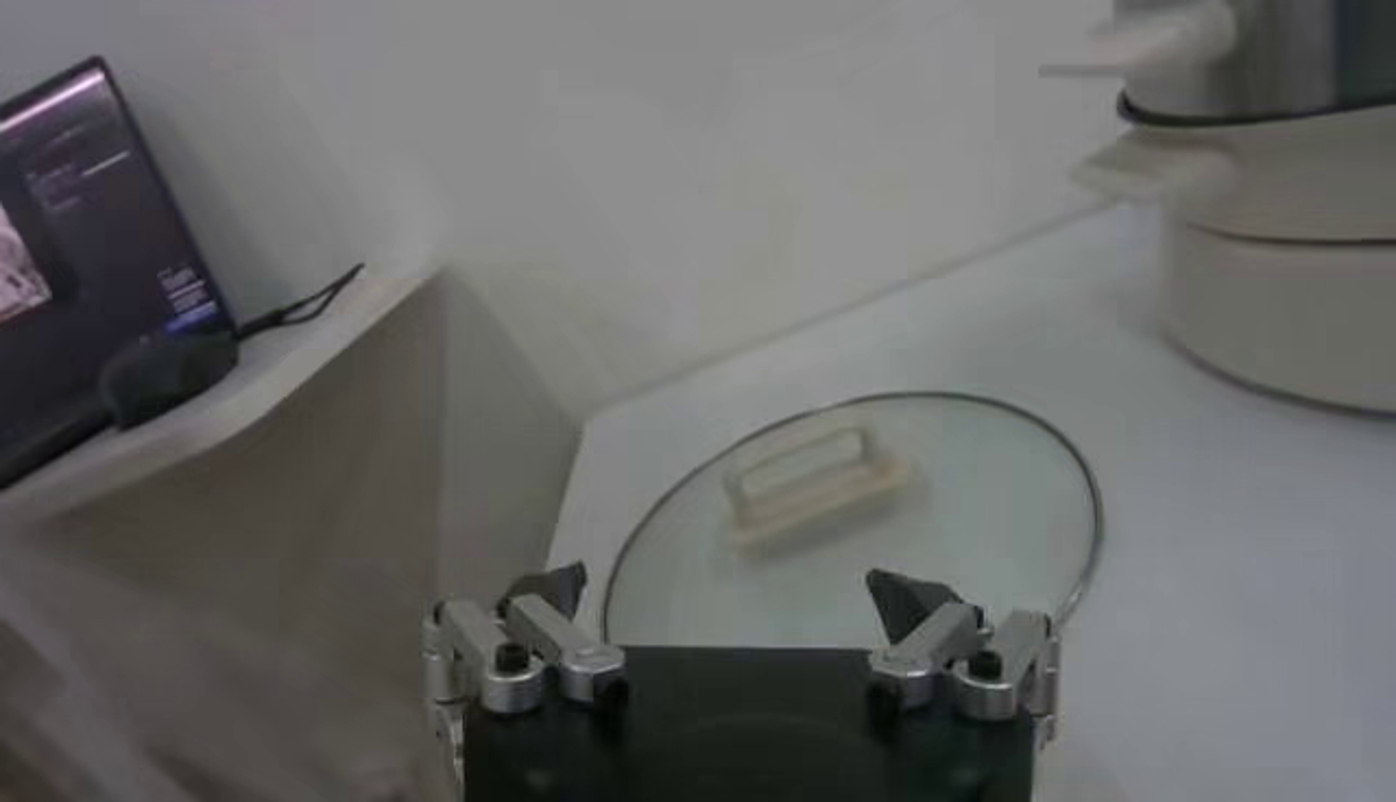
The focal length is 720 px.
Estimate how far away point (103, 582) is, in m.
0.81
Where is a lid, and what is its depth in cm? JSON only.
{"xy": [928, 484], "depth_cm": 41.4}
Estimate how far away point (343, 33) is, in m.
0.58
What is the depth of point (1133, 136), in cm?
36.9
